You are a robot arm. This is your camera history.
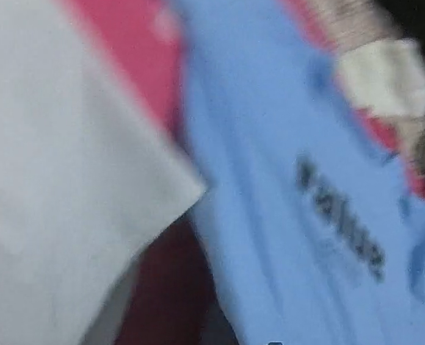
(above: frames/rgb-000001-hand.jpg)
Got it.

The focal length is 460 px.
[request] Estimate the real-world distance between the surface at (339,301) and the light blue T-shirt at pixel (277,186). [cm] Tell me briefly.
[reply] Around 12.0 cm, point to point.
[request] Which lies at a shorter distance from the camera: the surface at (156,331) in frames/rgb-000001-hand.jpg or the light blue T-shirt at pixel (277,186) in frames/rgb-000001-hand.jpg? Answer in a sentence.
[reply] The surface at (156,331) in frames/rgb-000001-hand.jpg is the nearer one.
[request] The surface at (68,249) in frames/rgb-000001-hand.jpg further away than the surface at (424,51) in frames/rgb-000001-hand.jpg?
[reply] no
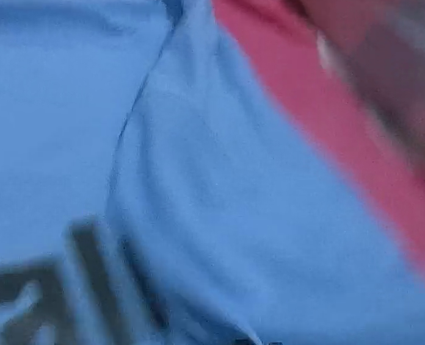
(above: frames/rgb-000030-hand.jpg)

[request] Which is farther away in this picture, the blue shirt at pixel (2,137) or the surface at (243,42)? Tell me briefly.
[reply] The surface at (243,42), by depth.
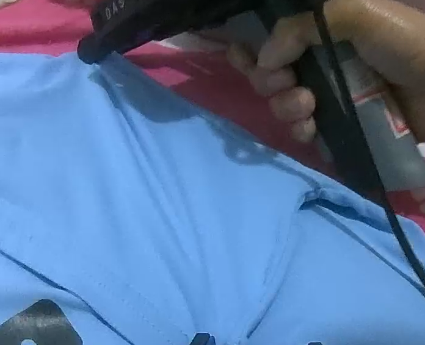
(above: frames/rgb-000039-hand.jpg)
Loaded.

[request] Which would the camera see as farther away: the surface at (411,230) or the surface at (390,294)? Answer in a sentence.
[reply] The surface at (411,230) is farther.
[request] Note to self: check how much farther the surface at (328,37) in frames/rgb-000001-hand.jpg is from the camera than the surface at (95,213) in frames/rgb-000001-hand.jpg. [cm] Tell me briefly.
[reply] 39.1 cm farther.
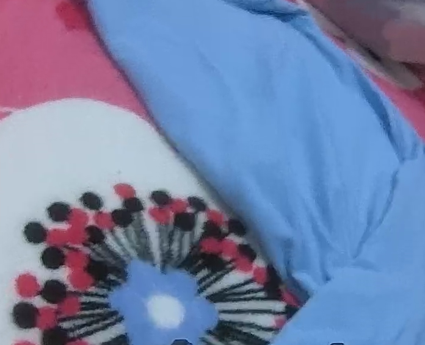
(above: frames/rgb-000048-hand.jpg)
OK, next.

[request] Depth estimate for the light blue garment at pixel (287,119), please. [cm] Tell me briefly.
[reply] Roughly 29.3 cm from the viewpoint.
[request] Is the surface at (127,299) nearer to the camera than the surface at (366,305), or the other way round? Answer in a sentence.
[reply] The surface at (127,299) is in front.
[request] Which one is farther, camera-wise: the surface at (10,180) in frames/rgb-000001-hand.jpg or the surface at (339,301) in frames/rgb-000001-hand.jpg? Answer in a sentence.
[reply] The surface at (339,301) in frames/rgb-000001-hand.jpg is the farther one.
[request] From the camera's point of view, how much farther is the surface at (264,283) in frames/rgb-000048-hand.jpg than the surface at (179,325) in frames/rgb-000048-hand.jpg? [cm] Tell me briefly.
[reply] 2.8 cm, approximately.
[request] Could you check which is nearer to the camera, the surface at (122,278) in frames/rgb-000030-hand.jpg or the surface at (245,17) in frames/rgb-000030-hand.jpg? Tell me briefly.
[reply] The surface at (122,278) in frames/rgb-000030-hand.jpg, it seems.
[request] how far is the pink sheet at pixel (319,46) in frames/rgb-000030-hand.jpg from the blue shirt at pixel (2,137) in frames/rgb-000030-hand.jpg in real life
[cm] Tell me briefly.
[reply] Best guess: 31.3 cm.
